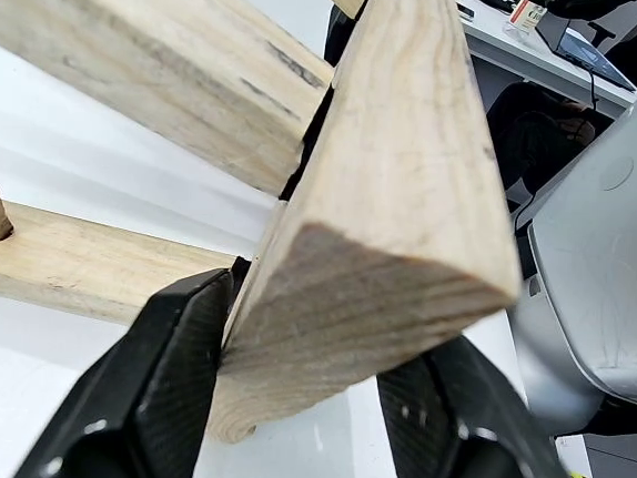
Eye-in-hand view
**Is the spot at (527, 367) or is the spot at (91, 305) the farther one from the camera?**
The spot at (527, 367)

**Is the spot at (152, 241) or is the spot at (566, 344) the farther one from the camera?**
The spot at (566, 344)

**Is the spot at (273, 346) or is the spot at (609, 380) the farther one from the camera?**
The spot at (609, 380)

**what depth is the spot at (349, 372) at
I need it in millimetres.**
67 mm

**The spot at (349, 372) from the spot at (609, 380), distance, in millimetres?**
189 mm

